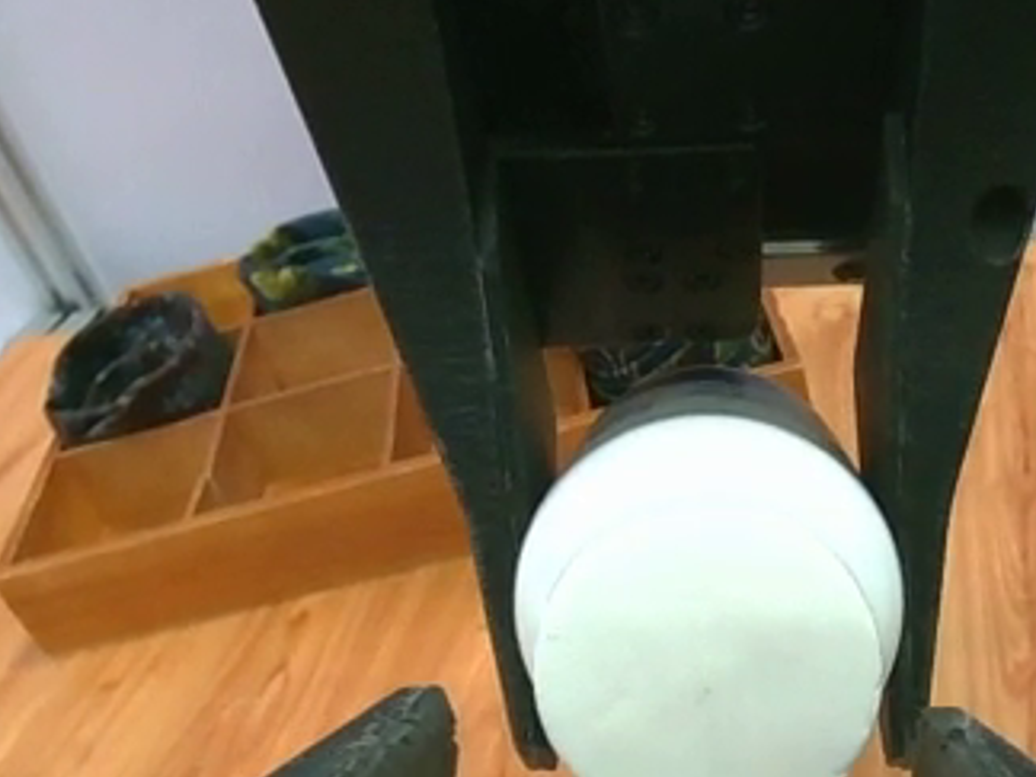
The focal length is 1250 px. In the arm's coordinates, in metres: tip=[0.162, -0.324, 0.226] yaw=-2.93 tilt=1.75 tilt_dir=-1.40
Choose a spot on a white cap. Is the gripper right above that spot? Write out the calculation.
White cap: at (708, 586)
Spot straight below the gripper: (662, 719)
Error right in the picture ≈ 0.011 m
Error up in the picture ≈ -0.002 m
Picture right, in the arm's axes = (cos(yaw), sin(yaw)) = (cos(-2.93), sin(-2.93)) = (-0.978, -0.210)
Picture up, in the arm's axes = (-sin(yaw), cos(yaw)) = (0.210, -0.978)
Move = error right × picture right + error up × picture up = 0.011 × (-0.978, -0.210) + (-0.002) × (0.210, -0.978) = (-0.011, 0.000) m
New position = tip + move = (0.162, -0.324) + (-0.011, 0.000) = (0.151, -0.324) m
Distance to move = √((-0.011)² + 0.000²) = 0.011 m
Lined up (within 0.02 m)? 0.011 < 0.02, so yes
